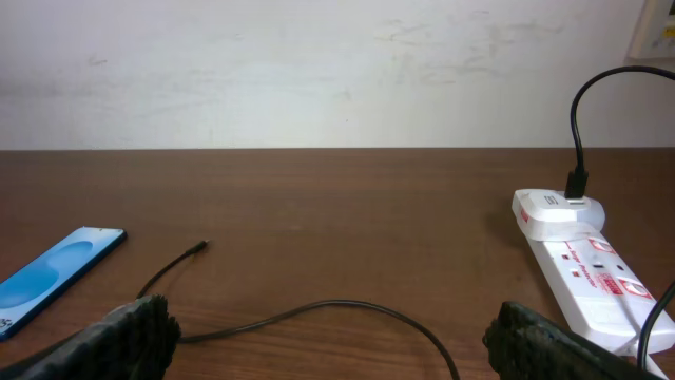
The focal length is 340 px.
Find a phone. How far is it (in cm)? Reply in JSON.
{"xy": [40, 281], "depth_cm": 36.1}
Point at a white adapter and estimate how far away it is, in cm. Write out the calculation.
Position in the image: (605, 301)
Edge pixels: (541, 190), (634, 352)
Size in pixels = sqrt((634 - 541)**2 + (352 - 190)**2) = 187 px
Real size ~ 15.6 cm
Depth = focal length * real size / size in pixels = 340 * 15.6 / 187 = 28.4 cm
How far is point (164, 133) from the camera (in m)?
0.680
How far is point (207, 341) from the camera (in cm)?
29.1
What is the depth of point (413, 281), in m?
0.336
